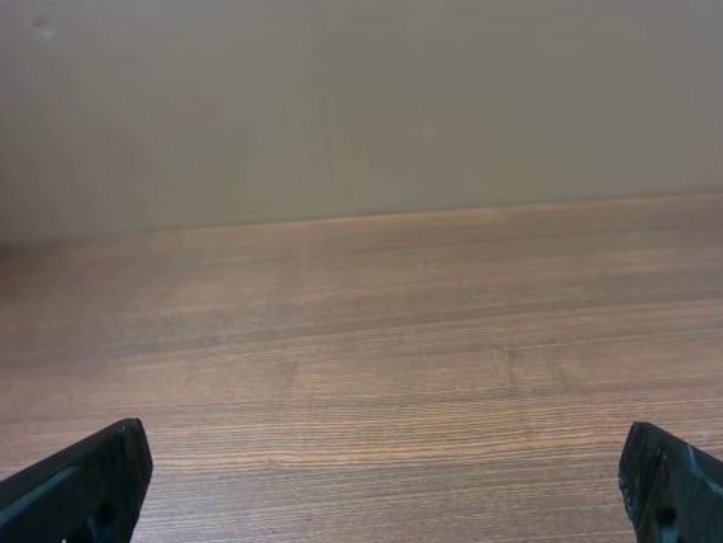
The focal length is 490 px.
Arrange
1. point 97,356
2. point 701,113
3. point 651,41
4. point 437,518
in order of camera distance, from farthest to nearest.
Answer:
point 701,113, point 651,41, point 97,356, point 437,518

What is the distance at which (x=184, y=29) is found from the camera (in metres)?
0.528

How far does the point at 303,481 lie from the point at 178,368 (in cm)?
16.0

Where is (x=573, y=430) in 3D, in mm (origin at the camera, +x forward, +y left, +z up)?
(295, -132, -99)

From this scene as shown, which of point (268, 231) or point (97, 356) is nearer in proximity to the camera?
point (97, 356)

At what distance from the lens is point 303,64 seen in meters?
0.538

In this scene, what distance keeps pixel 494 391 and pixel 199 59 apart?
46.2cm

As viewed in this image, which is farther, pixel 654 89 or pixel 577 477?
pixel 654 89

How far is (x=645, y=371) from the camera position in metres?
0.330

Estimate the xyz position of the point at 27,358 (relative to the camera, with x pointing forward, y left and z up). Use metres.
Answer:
(0.430, 0.282, -0.074)

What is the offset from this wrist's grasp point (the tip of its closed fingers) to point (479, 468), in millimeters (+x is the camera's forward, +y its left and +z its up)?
(185, -64, -81)

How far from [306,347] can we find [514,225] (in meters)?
0.292

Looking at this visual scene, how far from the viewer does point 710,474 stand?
0.068m

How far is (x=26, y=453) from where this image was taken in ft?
1.095

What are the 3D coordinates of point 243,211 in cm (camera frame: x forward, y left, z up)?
(63.1, 14.8, 7.5)

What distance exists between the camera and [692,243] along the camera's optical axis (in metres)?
0.473

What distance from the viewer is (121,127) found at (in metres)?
0.584

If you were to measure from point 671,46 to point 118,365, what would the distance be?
63.0 cm

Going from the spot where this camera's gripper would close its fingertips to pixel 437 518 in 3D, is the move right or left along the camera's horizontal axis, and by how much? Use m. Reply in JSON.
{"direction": "right", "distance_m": 0.035}

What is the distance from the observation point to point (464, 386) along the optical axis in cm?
33.9

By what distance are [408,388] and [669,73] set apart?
0.469 metres

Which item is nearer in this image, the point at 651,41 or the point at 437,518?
the point at 437,518

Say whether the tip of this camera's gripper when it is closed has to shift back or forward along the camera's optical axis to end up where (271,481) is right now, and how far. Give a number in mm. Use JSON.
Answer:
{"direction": "forward", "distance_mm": 195}

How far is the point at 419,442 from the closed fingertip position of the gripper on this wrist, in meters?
0.221

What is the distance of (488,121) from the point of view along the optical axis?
21.98 inches

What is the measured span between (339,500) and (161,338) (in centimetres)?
23.7

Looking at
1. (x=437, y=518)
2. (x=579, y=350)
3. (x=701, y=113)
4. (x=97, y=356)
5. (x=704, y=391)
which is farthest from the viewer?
(x=701, y=113)
